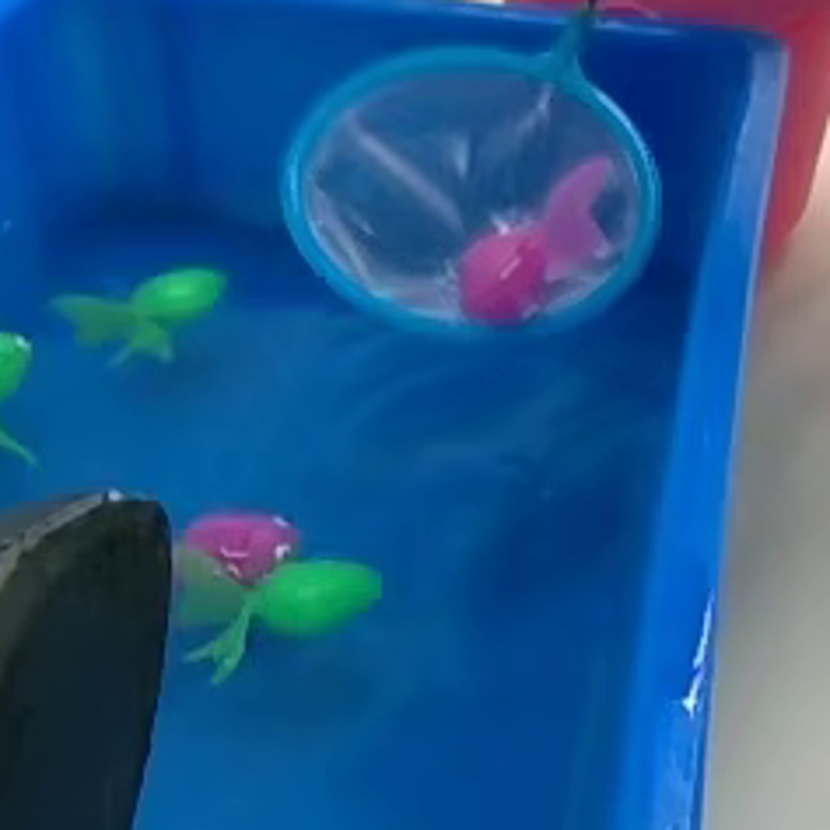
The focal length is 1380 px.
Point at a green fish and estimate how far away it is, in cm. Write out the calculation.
Position in the image: (180, 295)
Endpoints: (78, 336), (212, 307)
Span in the image = √((212 - 78)² + (336 - 307)²) = 137 px
Real span ≈ 3.1 cm
Depth = focal length × real span / span in the image = 1380 × 3.1 / 137 = 31.2 cm
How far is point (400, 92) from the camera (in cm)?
27.3
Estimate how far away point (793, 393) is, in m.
0.34
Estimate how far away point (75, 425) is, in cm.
29.1
